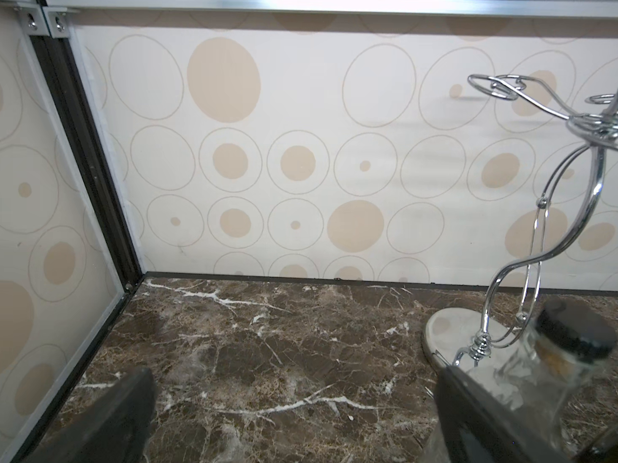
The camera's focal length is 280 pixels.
The distance from the fingertips to the black cap @ column 580, row 331 is 13.7 centimeters.
